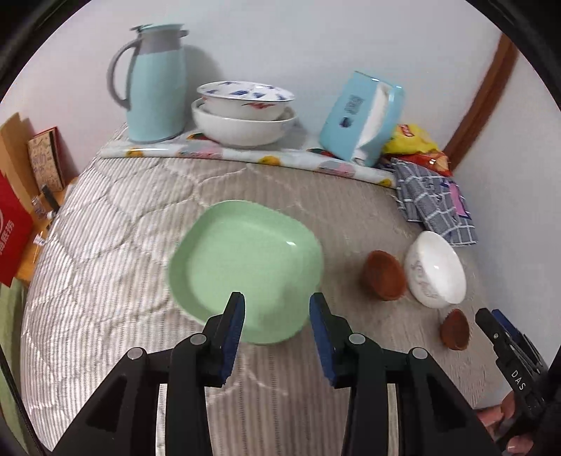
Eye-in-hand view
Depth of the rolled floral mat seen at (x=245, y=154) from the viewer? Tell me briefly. 34.0 cm from the camera.
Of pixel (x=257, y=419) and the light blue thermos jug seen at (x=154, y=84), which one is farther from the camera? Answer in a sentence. The light blue thermos jug seen at (x=154, y=84) lies farther out.
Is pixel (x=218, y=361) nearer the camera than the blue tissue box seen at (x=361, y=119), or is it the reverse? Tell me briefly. Pixel (x=218, y=361).
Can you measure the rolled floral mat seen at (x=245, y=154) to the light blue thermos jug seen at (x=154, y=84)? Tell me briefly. Roughly 21.9 cm in a straight line.
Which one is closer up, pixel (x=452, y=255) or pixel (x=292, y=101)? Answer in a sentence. It looks like pixel (x=452, y=255) is nearer.
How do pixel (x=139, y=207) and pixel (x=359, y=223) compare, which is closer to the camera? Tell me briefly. Pixel (x=139, y=207), it seems.
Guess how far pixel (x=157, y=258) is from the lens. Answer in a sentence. The camera is 22.6 cm from pixel (x=157, y=258).
